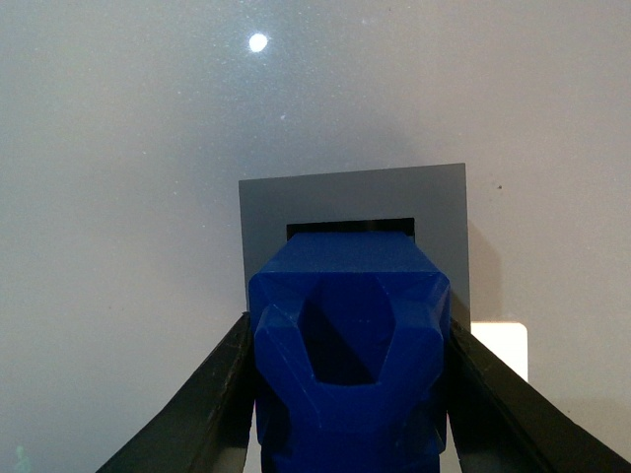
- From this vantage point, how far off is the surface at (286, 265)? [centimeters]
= 9.4
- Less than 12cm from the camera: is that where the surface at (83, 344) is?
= no
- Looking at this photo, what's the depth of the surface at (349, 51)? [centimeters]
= 21.8
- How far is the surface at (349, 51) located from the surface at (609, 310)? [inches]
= 7.7
